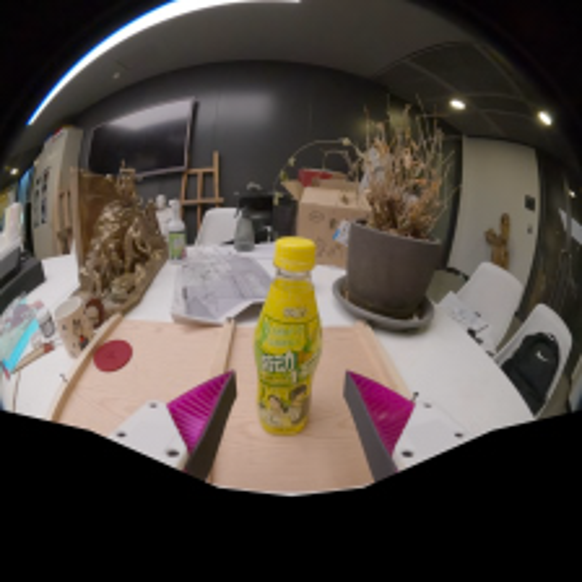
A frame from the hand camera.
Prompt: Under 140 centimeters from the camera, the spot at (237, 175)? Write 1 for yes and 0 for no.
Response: 0

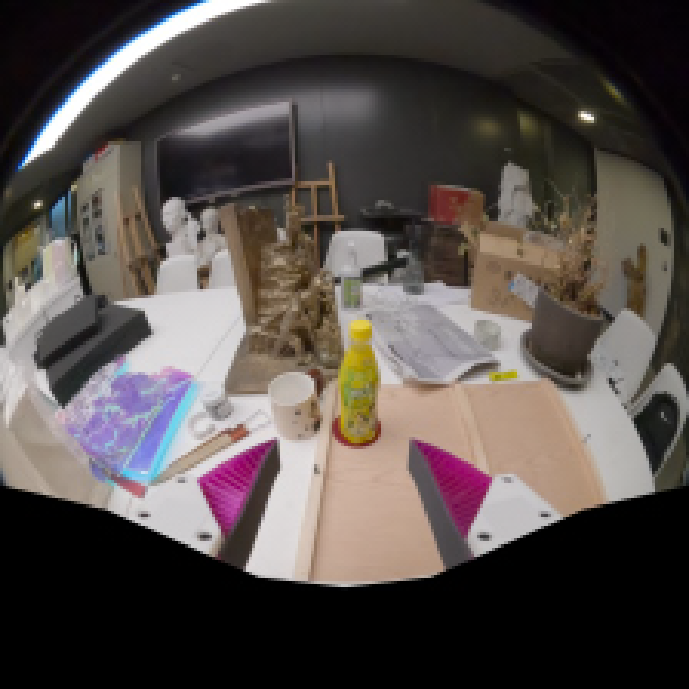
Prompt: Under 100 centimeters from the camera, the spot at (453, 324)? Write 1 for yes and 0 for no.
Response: 1

